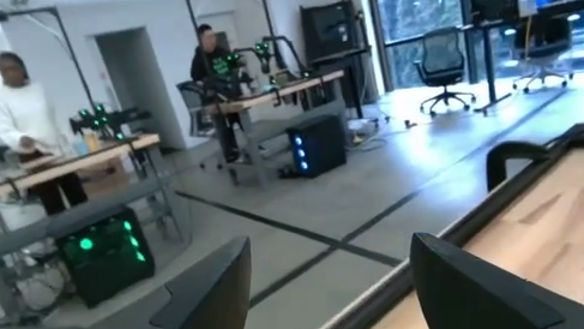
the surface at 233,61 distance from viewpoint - 3.73 m.
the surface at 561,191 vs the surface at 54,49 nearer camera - The surface at 561,191.
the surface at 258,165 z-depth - 3.48 m.
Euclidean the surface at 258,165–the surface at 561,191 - 3.00 m.
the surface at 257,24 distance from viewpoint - 4.58 m.
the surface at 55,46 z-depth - 3.24 m.
